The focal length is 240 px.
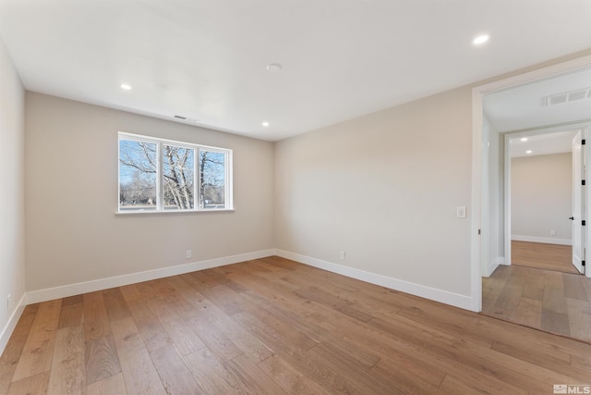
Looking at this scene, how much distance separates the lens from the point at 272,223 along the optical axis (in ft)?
17.9

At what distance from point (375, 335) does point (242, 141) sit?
4.11 metres

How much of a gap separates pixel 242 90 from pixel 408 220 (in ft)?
9.05

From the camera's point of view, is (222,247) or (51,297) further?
(222,247)

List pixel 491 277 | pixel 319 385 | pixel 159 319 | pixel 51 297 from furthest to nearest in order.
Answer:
pixel 491 277
pixel 51 297
pixel 159 319
pixel 319 385

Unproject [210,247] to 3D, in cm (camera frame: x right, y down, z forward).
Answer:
(-161, 94, 445)

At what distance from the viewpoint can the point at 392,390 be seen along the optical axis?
1.59m

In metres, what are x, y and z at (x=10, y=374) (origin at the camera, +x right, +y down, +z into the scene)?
(-2.08, 1.29, 1.73)

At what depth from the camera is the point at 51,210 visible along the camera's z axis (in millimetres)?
3033

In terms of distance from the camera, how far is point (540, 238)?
666cm

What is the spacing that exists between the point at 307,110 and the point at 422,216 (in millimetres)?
2214

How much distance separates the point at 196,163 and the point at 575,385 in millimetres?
5048

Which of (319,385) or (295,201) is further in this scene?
(295,201)

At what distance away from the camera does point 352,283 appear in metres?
3.62

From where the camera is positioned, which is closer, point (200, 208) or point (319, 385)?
point (319, 385)

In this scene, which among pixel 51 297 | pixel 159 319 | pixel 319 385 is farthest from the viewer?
pixel 51 297

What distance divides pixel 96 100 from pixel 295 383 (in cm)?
401

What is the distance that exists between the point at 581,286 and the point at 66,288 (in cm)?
713

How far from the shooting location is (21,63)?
2.31 metres

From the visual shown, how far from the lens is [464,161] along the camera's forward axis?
2758 millimetres

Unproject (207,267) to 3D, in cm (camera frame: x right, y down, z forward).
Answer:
(-163, 129, 437)

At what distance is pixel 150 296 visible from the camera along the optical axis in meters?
3.13

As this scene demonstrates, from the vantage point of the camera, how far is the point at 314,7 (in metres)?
1.64
